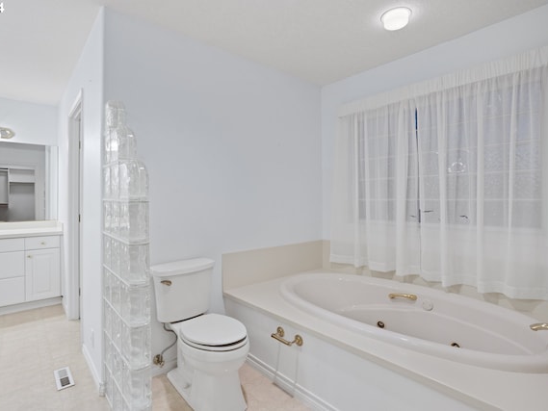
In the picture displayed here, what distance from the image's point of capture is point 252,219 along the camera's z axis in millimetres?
2610

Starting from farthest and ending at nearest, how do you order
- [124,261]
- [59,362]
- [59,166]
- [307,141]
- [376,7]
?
1. [59,166]
2. [307,141]
3. [59,362]
4. [376,7]
5. [124,261]

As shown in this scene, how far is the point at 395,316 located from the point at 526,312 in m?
0.78

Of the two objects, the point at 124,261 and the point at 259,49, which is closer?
the point at 124,261

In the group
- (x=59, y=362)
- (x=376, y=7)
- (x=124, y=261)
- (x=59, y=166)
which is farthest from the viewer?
(x=59, y=166)

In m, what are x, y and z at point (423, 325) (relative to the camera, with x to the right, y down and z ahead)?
(1.05, 0.84, 2.15)

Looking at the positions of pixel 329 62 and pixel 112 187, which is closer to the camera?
pixel 112 187

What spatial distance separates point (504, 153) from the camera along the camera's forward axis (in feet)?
6.49

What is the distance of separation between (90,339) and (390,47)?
311 centimetres

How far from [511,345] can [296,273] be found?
1636mm

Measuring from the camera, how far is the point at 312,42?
2.28 metres

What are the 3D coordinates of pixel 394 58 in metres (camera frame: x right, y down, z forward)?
(1.00, -1.22, 2.54)

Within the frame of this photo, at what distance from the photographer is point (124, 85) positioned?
1878 millimetres

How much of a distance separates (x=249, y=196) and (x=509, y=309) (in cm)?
197

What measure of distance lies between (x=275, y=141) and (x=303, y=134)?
15.3 inches

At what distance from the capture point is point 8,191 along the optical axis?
334cm

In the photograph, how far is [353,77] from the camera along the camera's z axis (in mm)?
2879

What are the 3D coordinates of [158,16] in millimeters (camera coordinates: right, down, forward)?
(-740, -1207, 1928)

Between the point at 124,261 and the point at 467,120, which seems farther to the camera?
the point at 467,120

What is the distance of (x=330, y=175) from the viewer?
10.2ft

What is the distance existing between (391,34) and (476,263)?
1.70 m

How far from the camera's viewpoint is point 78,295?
2.95 metres

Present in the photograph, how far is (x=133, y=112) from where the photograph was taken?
1927 millimetres
